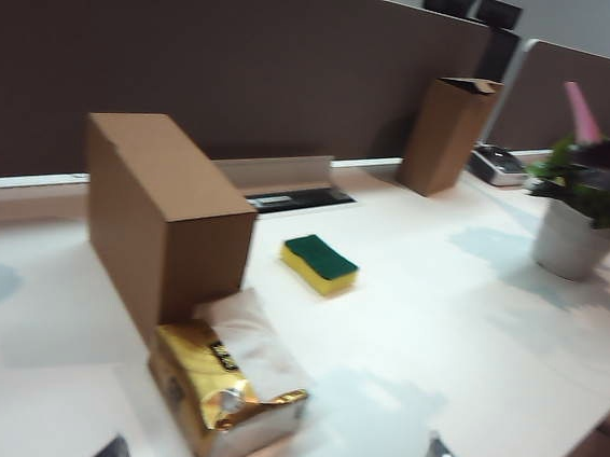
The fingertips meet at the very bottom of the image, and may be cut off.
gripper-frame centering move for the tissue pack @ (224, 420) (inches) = left 3.0, down 9.3
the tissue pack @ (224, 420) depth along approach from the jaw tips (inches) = 8.9
